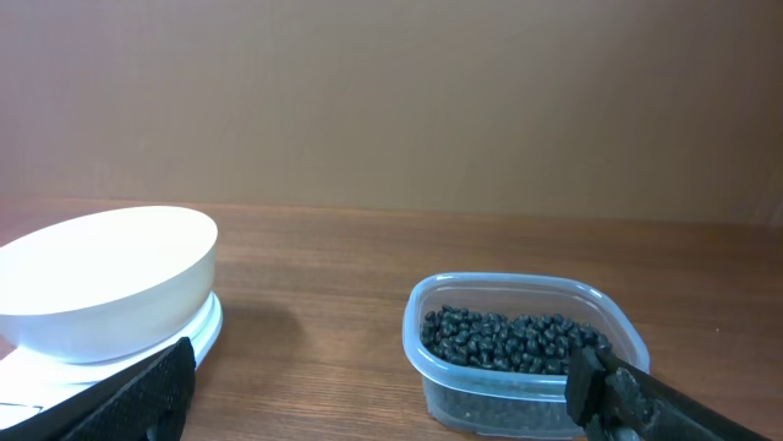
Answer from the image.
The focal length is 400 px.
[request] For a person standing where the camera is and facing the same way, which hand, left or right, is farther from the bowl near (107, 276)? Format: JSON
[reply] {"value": "right"}
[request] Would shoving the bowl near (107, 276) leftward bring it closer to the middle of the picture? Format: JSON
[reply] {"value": "no"}
